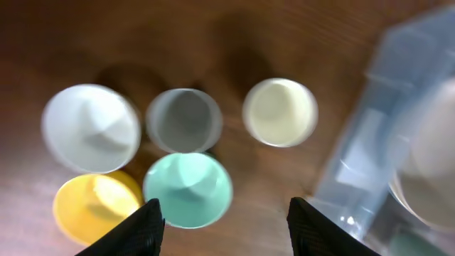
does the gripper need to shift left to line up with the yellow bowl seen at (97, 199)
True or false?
true
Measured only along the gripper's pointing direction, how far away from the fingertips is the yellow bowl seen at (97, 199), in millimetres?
Close to 212 mm.
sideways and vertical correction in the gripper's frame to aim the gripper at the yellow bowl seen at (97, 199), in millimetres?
The gripper should go 213 mm left and 194 mm down.
